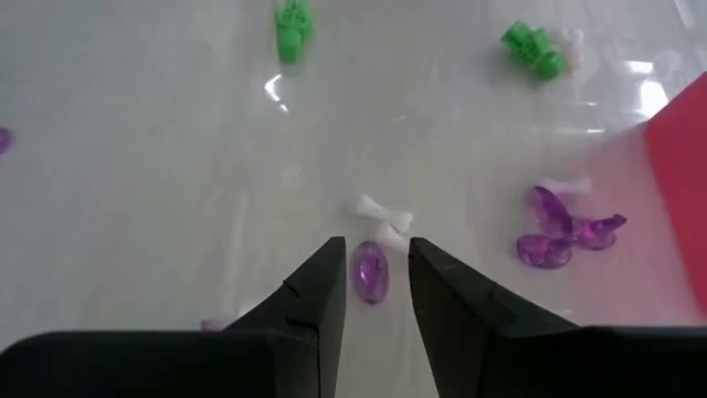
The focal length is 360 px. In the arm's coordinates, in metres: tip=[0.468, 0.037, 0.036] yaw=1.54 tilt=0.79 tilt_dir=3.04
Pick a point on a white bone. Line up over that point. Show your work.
White bone: pixel (367, 209)
Spot straight below the gripper: (372, 280)
Gap right in the picture ≈ -0.002 m
Gap up in the picture ≈ 0.029 m
Picture right, in the arm's axes = (cos(yaw), sin(yaw)) = (cos(1.54), sin(1.54)) = (0.031, 1.000)
Picture up, in the arm's axes = (-sin(yaw), cos(yaw)) = (-1.000, 0.031)
Move = gap right * picture right + gap up * picture up = -0.002 * (0.031, 1.000) + 0.029 * (-1.000, 0.031) = (-0.029, -0.001) m
Target = tip + move = (0.468, 0.037) + (-0.029, -0.001) = (0.439, 0.036) m
Length of the move = sqrt((-0.029)^2 + (-0.001)^2) = 0.029 m
Already lined up (within 0.02 m)? 0.029 >= 0.02, so no
